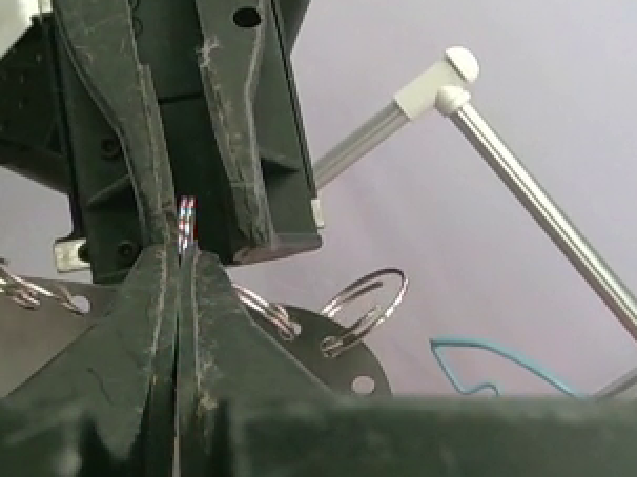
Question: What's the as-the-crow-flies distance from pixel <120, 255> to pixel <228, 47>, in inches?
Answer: It's about 2.5in.

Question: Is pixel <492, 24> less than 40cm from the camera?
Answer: no

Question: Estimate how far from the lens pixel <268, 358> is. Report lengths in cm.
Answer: 9.4cm from the camera.

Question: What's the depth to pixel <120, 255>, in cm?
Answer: Somewhere near 21.8cm.

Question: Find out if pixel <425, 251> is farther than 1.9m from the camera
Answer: no

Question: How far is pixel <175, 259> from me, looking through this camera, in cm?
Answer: I'd estimate 13.5cm.

